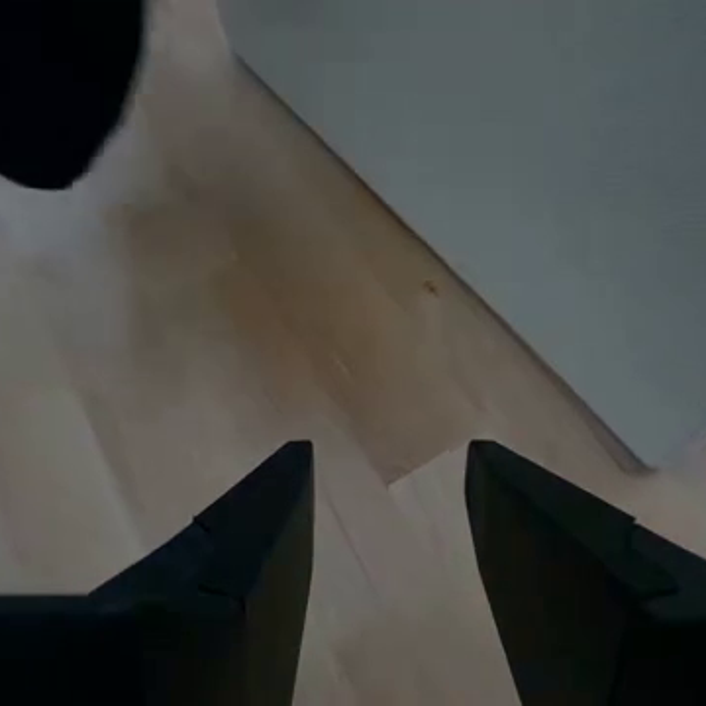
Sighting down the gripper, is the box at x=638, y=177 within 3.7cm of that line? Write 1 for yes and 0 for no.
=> 0
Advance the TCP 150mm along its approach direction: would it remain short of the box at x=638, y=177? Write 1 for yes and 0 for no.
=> 0
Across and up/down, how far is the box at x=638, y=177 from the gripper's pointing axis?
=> right: 7.0cm / up: 4.1cm
